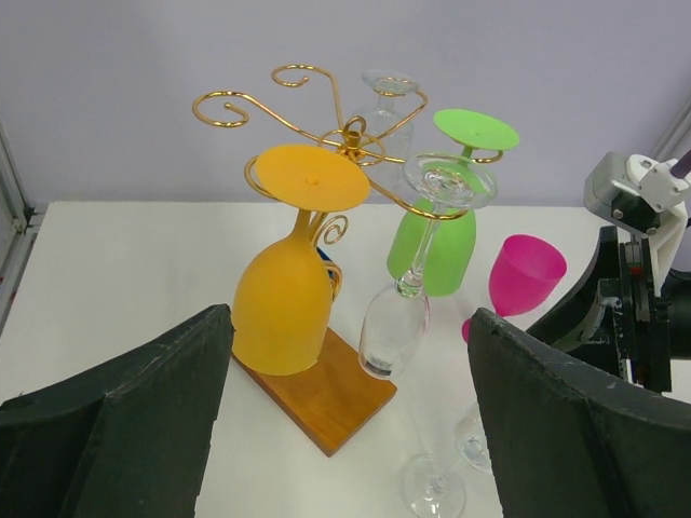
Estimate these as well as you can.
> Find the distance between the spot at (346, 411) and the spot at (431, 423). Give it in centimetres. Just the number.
11.1
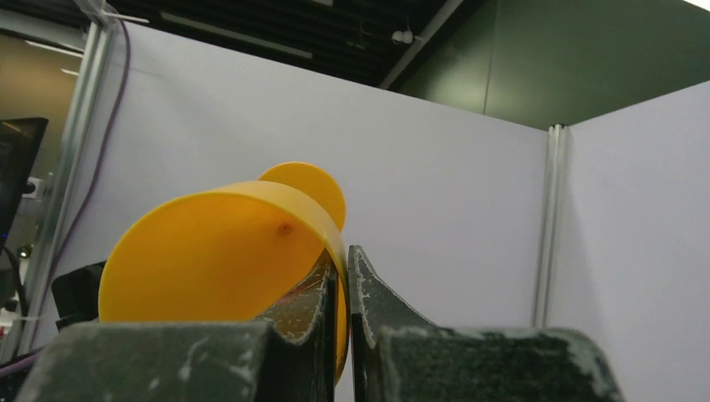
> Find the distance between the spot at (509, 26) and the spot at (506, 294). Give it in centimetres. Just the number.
125.3
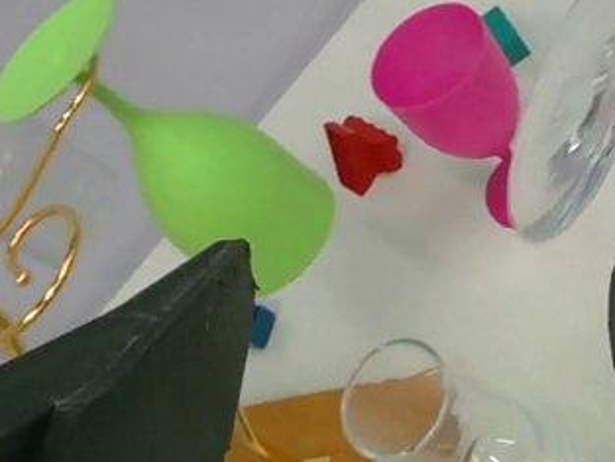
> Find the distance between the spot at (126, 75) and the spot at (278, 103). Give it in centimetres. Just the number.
15.6
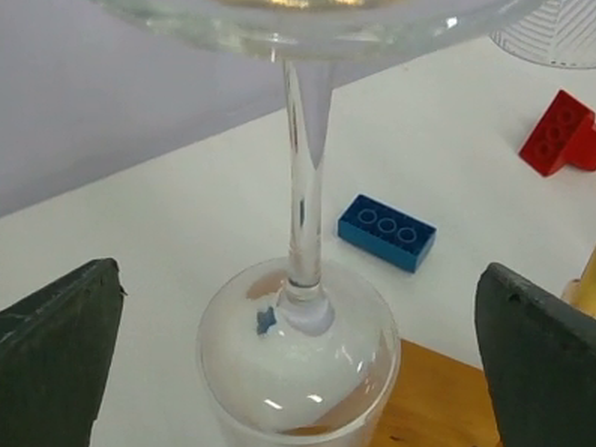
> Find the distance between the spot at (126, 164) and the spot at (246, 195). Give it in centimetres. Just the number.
11.8
